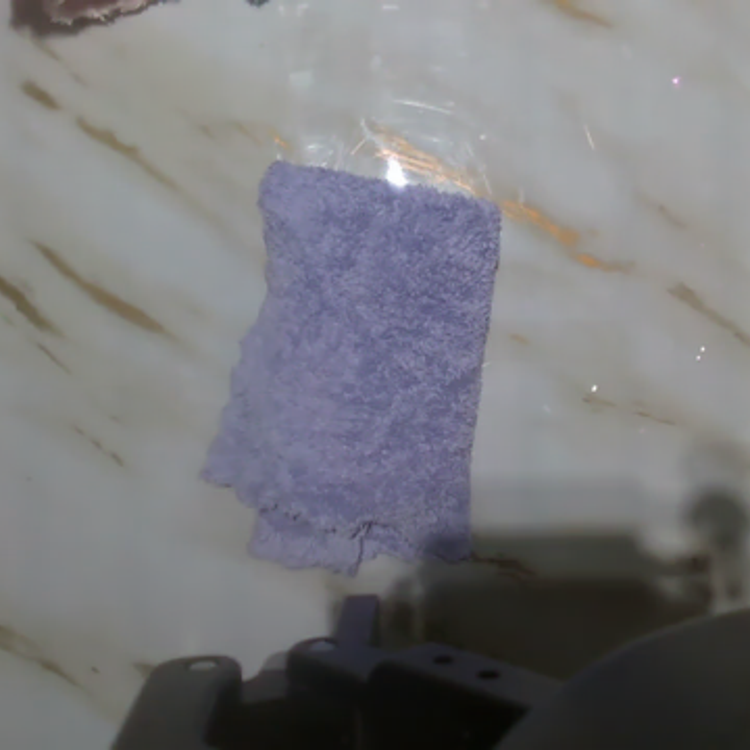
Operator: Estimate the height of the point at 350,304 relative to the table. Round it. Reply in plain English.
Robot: Relative to the table, the height of the point at 350,304 is 3 cm.
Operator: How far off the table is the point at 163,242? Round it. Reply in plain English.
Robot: Relative to the table, the height of the point at 163,242 is 0 cm.
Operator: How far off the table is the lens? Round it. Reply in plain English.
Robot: The lens's height over the table is 43 cm.
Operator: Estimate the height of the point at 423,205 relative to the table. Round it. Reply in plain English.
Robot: The point at 423,205 is 4 cm above the table.
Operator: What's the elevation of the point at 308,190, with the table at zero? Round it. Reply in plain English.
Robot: Relative to the table, the height of the point at 308,190 is 3 cm.
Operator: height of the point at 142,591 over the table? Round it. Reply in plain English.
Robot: Measured up from the table, the point at 142,591 is at 0 cm.
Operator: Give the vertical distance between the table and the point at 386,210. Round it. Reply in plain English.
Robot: Measured up from the table, the point at 386,210 is at 4 cm.
